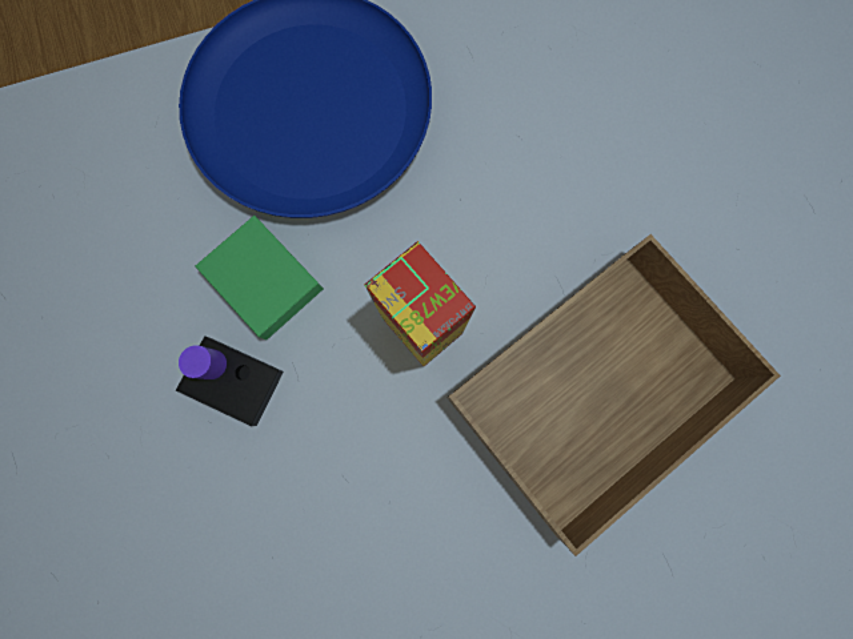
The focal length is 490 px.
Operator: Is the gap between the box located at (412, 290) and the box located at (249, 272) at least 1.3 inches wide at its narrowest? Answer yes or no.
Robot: yes
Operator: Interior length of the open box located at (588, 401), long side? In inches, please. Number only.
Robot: 8.4
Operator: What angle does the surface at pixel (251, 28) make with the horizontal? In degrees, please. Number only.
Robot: 27
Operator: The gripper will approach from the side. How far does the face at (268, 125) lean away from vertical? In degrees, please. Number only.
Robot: 90
